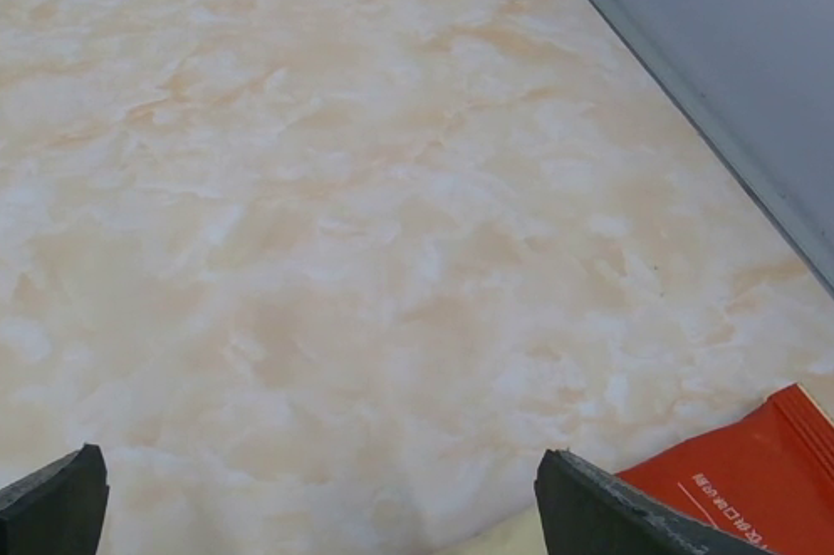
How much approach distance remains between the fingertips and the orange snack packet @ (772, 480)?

3.2 centimeters

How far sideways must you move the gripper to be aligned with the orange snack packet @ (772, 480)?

right by 13.2 centimeters

